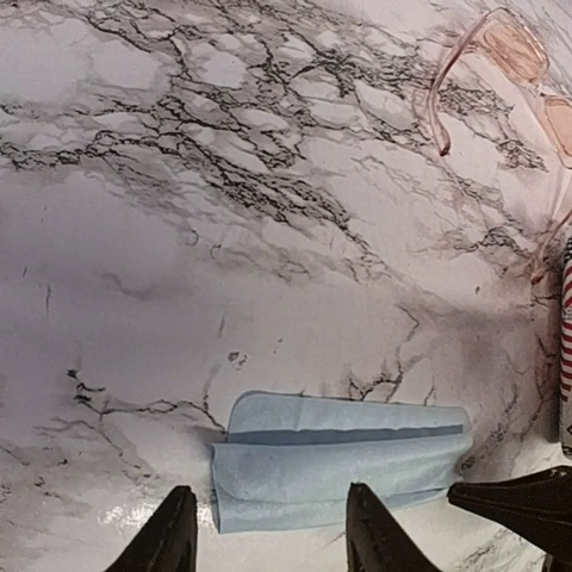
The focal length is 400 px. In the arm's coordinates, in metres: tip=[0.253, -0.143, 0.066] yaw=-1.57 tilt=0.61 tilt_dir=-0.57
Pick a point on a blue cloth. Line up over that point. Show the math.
Blue cloth: at (292, 453)
Where the gripper would land: (218, 443)
Offset right in the picture ≈ 0.030 m
Offset up in the picture ≈ -0.007 m
Picture right, in the arm's axes = (cos(yaw), sin(yaw)) = (cos(-1.57), sin(-1.57)) = (0.001, -1.000)
Picture up, in the arm's axes = (-sin(yaw), cos(yaw)) = (1.000, 0.001)
Move = offset right * picture right + offset up * picture up = 0.030 * (0.001, -1.000) + (-0.007) * (1.000, 0.001) = (-0.007, -0.030) m
Goal = tip + move = (0.253, -0.143) + (-0.007, -0.030) = (0.246, -0.173) m
Length of the move = sqrt((-0.007)^2 + (-0.030)^2) = 0.031 m
Lined up already (within 0.02 m)? 0.031 >= 0.02, so no
